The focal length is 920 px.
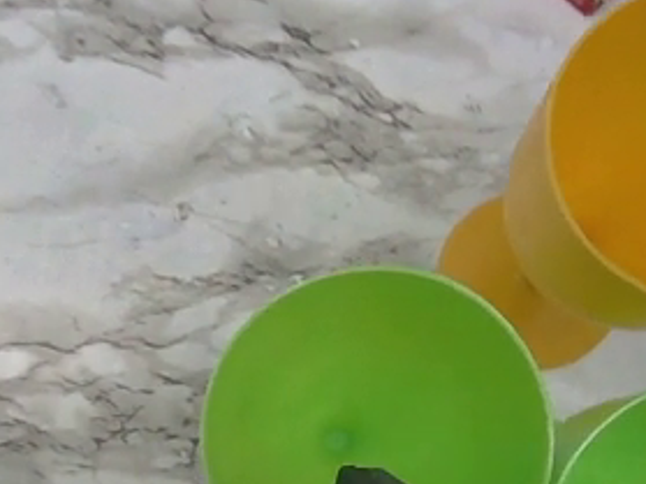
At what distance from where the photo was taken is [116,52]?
411mm

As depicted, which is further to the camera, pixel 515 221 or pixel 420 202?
pixel 420 202

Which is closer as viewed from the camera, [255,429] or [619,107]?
[255,429]

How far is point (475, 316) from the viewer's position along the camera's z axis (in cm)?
22.9

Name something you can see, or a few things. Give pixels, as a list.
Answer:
- green wine glass [376,427]

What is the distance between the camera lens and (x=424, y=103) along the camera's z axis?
41.3 centimetres

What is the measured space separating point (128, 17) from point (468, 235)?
0.580 feet

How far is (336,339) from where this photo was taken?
0.788 feet

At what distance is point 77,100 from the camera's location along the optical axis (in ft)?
1.330

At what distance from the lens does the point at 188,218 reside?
1.300 feet

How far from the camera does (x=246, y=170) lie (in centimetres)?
40.2

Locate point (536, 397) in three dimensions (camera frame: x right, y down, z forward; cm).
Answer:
(5.0, 3.7, 22.5)

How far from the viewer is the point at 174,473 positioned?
37.2 cm

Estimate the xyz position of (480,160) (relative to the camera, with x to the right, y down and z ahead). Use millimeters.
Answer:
(64, -33, 408)

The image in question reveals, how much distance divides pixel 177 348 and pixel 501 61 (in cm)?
18.4

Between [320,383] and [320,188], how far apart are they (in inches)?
6.61

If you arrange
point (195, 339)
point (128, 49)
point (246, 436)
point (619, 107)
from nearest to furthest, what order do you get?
point (246, 436) → point (619, 107) → point (195, 339) → point (128, 49)

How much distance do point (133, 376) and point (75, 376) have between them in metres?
0.025
